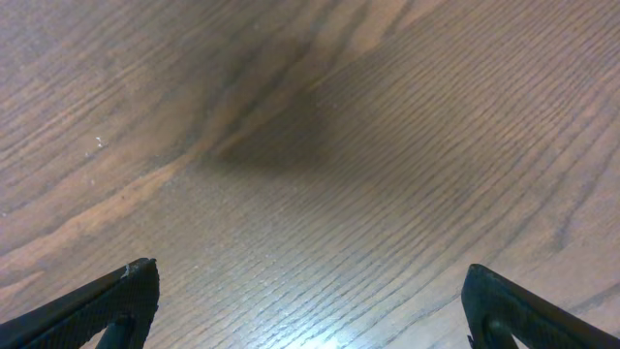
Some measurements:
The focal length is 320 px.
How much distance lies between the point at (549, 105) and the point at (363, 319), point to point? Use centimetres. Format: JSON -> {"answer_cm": 19}
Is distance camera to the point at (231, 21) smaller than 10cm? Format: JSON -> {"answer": false}
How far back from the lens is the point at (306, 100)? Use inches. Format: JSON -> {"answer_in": 8}
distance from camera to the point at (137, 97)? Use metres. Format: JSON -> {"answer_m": 0.22}
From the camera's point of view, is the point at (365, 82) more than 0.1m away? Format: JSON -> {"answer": true}
